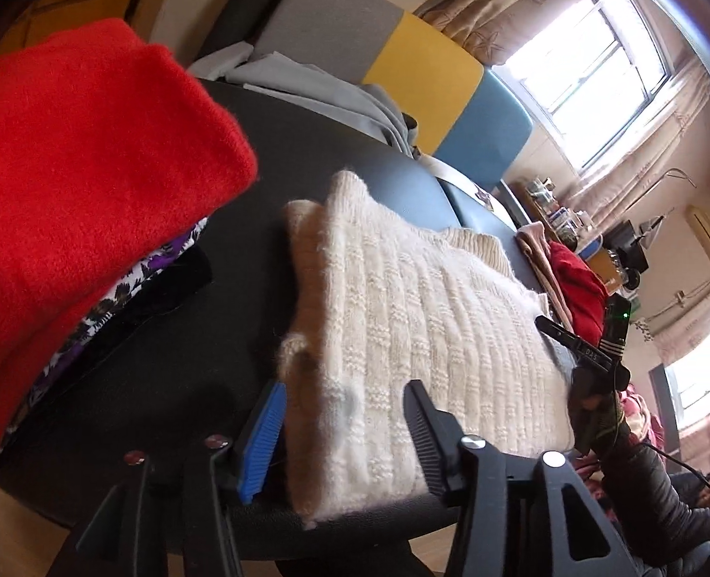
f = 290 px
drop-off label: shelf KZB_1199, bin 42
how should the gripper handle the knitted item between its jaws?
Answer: grip gently, avoid snagging the knit
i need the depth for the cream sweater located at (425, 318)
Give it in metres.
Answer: 0.194 m.
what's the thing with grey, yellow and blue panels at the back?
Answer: a cushion or backrest
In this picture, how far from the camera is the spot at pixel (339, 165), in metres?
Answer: 0.339 m.
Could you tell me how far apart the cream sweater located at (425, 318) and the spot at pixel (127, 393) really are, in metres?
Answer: 0.186 m.
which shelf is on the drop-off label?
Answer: KZB_1199
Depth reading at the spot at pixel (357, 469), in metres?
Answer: 0.117 m.
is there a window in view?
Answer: Yes, there's a bright window at the upper right.
